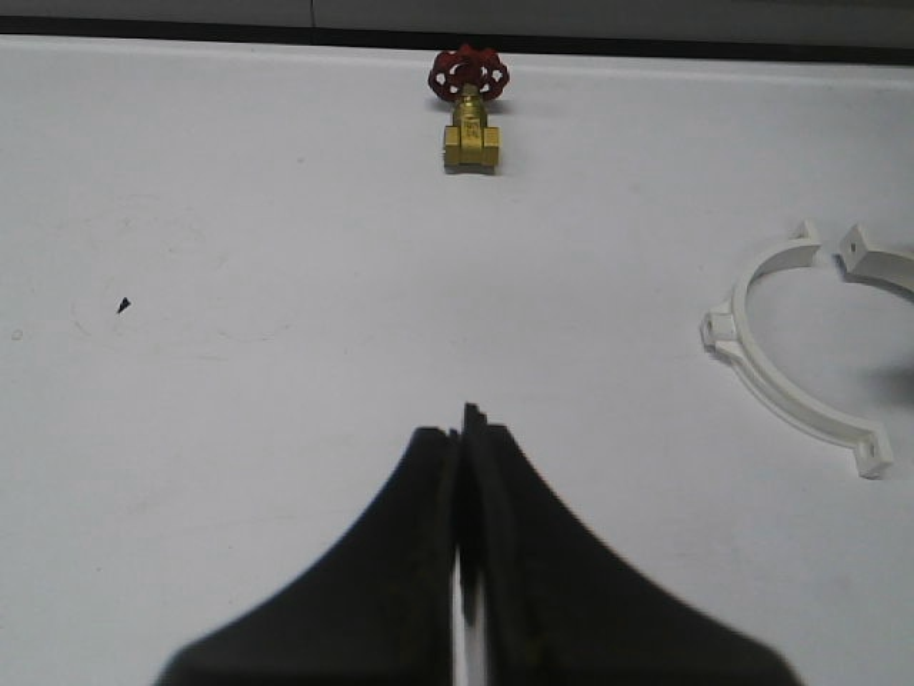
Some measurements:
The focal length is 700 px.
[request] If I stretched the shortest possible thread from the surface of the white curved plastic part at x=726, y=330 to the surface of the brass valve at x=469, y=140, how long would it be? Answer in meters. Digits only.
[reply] 0.16
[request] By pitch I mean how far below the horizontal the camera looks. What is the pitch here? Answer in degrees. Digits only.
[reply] 57
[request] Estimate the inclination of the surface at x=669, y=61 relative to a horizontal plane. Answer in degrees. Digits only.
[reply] 0
